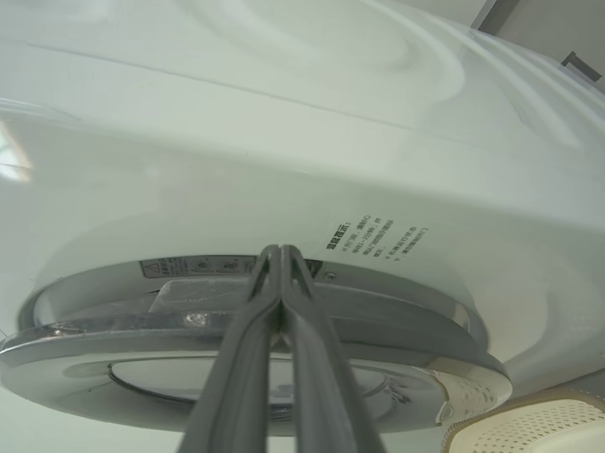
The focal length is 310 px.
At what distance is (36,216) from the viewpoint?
0.395 feet

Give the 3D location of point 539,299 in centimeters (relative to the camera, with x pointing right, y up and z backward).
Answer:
(13.1, -4.1, -18.1)

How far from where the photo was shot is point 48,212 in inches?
4.70

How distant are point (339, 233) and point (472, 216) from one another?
0.055m

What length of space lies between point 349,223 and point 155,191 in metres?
0.079

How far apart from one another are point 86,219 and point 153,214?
3.0cm

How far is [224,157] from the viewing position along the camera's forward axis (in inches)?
4.40

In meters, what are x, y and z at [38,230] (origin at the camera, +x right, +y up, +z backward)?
(-0.119, -0.001, -0.126)

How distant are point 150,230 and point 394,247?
109mm

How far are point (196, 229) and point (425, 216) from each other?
9.6 centimetres

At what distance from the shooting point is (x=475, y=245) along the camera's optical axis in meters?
0.145

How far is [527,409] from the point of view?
34.6 centimetres

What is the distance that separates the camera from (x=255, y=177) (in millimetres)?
117

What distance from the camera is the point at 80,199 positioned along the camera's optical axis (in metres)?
0.117

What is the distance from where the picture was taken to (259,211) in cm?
12.5

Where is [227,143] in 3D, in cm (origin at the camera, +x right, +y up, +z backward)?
(-2.7, 3.0, -11.2)

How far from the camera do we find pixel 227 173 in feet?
0.378

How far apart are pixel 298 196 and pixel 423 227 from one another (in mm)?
57
